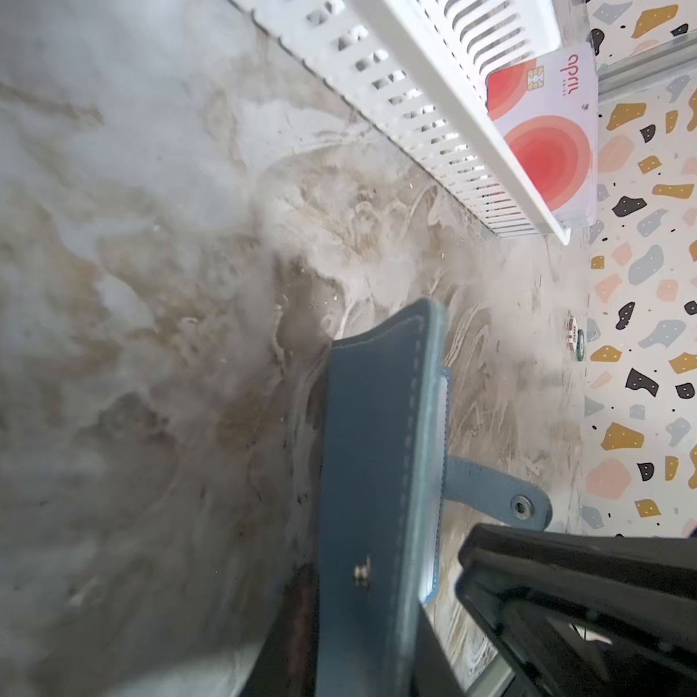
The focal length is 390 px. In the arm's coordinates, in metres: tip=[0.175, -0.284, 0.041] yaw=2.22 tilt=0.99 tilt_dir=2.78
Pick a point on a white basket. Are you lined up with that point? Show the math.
White basket: at (409, 59)
Going straight down, the gripper lands at: (259, 554)
Offset right in the image ≈ 0.021 m
Offset up in the image ≈ 0.130 m
Image right, in the arm's axes = (cos(yaw), sin(yaw)) = (cos(2.22), sin(2.22)) = (-0.605, 0.797)
Image up, in the arm's axes = (-sin(yaw), cos(yaw)) = (-0.797, -0.605)
Move = offset right * image right + offset up * image up = 0.021 * (-0.605, 0.797) + 0.130 * (-0.797, -0.605) = (-0.116, -0.062) m
Goal = tip + move = (0.175, -0.284) + (-0.116, -0.062) = (0.059, -0.346) m
Distance to move = sqrt((-0.116)^2 + (-0.062)^2) = 0.132 m
Lined up (within 0.02 m)? 0.132 >= 0.02, so no
